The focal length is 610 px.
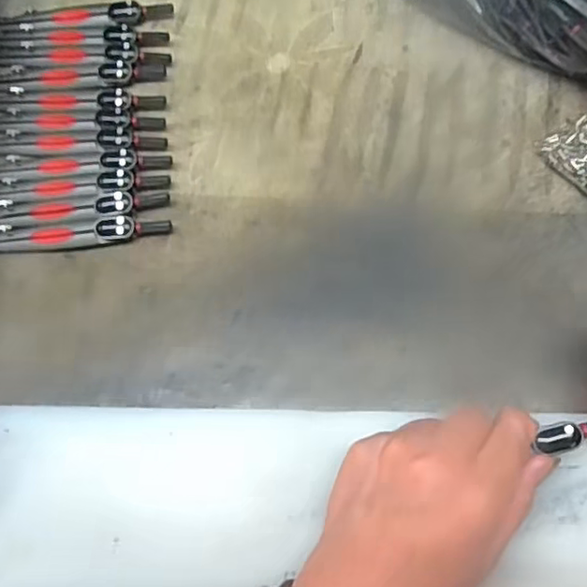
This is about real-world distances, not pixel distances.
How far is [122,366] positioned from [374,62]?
0.811 feet

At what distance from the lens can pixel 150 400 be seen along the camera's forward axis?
0.330m

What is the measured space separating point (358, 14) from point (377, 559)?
0.339 metres

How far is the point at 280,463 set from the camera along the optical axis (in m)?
0.305

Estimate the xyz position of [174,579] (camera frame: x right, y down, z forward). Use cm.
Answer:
(-5.6, 13.5, 29.2)

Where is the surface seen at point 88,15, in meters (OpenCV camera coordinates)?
(-0.138, -0.188, 0.421)

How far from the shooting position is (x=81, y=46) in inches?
16.17

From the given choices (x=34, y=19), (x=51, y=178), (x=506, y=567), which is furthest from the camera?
(x=34, y=19)

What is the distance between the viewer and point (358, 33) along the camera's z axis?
407 millimetres

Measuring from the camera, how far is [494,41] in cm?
37.9

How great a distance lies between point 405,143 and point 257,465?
210 millimetres

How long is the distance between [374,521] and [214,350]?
5.14 inches

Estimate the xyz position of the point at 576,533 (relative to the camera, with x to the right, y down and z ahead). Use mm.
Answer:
(133, 113, 284)

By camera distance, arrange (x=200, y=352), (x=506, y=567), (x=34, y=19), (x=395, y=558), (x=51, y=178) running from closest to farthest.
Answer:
(x=395, y=558), (x=506, y=567), (x=200, y=352), (x=51, y=178), (x=34, y=19)

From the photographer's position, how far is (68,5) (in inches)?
16.97

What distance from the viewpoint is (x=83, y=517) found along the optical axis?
0.304 metres

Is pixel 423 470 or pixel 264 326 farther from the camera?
pixel 264 326

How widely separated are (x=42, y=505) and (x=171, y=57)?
0.282m

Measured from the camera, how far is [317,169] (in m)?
0.375

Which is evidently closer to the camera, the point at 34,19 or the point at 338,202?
the point at 338,202

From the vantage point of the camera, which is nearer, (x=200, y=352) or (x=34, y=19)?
(x=200, y=352)

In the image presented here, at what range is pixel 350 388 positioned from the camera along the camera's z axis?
32.5cm

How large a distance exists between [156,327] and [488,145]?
22.4 centimetres
